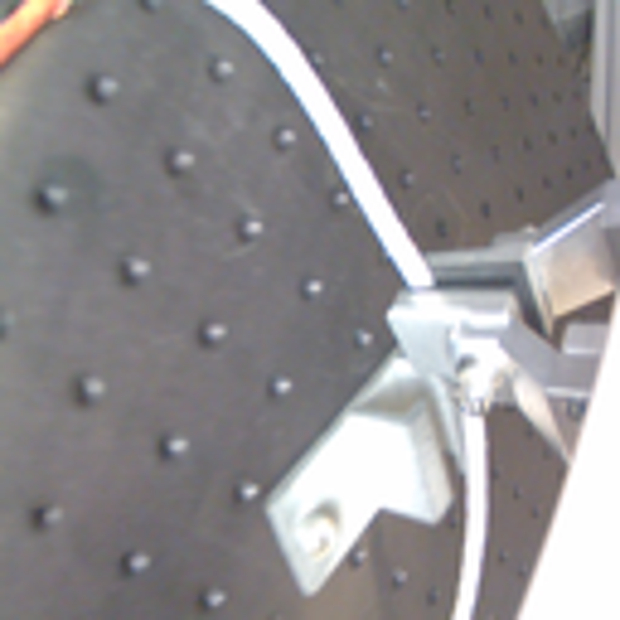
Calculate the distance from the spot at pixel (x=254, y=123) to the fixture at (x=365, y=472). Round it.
About 0.09 metres.
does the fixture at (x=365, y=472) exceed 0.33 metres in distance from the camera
No.
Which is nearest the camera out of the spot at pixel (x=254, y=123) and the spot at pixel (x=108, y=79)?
The spot at pixel (x=108, y=79).
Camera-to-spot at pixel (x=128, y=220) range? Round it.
About 0.12 metres.
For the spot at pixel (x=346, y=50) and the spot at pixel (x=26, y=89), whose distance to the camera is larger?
The spot at pixel (x=346, y=50).
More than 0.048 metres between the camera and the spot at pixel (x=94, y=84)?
Yes.
